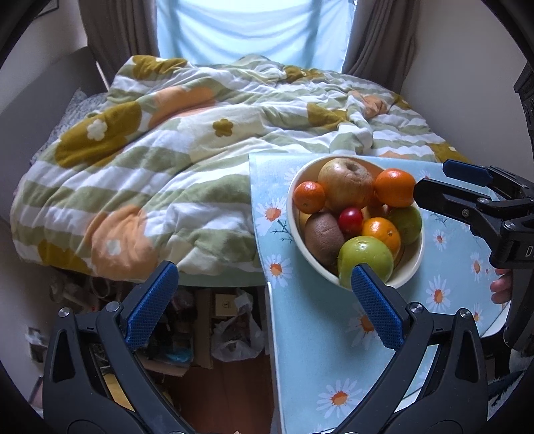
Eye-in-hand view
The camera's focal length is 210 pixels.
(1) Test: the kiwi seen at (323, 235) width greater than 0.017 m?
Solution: yes
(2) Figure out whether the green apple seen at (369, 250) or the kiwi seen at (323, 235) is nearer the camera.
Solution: The green apple, it seems.
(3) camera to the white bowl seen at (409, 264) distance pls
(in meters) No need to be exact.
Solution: Looks like 0.21 m.
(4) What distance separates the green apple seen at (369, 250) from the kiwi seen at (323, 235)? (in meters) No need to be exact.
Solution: About 0.06 m.
